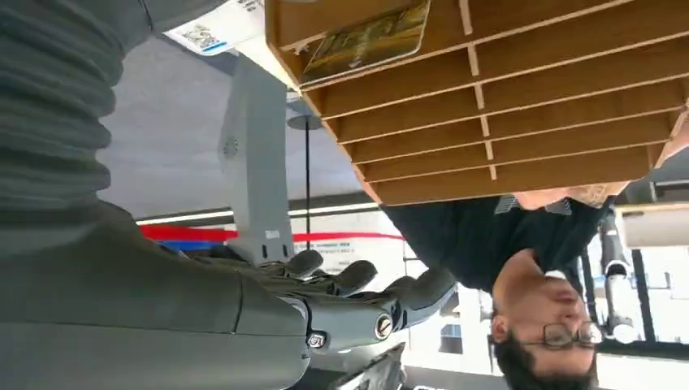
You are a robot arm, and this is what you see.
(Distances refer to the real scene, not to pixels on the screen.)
Q1. What is the Euclidean distance between pixel (555, 344) and pixel (652, 188)? Reply in plain English.
A1. It's about 2.014 m.

Q2. What distance separates pixel (528, 223) from the camera? Reply in plain English.
A2. Its depth is about 0.823 m.

Q3. For my depth test, please say which of pixel (244, 249) and pixel (468, 96) is the farther object. Reply in plain English.
A3. Looks like pixel (244, 249).

Q4. Of pixel (652, 188) and pixel (465, 212), which lies nearer to the camera? Reply in plain English.
A4. Pixel (465, 212) sits closer.

